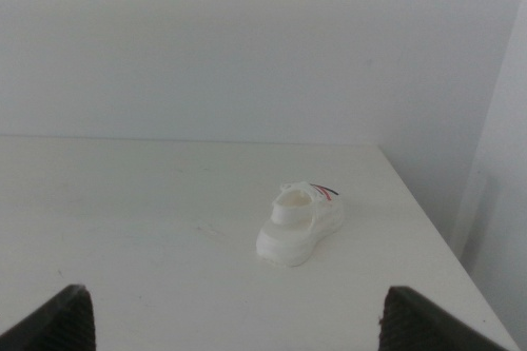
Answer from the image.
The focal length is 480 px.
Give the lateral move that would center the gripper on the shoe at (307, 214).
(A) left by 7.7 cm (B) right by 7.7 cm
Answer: B
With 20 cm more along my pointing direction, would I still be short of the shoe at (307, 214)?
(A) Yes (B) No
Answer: A
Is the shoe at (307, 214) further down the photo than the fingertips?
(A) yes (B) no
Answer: B
